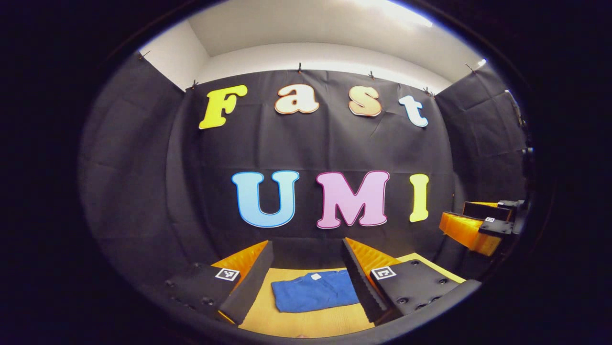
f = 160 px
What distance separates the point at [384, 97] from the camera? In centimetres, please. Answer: Approx. 70.0 cm
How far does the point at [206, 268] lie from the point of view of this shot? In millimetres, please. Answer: Approx. 70 mm
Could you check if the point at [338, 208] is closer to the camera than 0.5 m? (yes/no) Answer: No
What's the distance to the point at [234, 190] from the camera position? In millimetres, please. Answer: Approx. 735 mm
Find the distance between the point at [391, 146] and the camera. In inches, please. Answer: Approx. 26.8 in
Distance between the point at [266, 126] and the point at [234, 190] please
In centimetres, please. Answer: Approx. 41.2 cm
